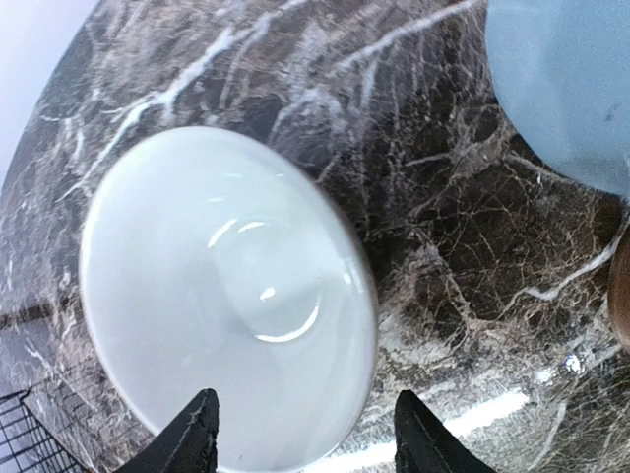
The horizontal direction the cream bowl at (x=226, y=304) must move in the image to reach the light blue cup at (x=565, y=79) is right.
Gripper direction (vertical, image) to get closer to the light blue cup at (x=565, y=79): up.
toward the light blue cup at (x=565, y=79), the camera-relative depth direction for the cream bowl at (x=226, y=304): closer
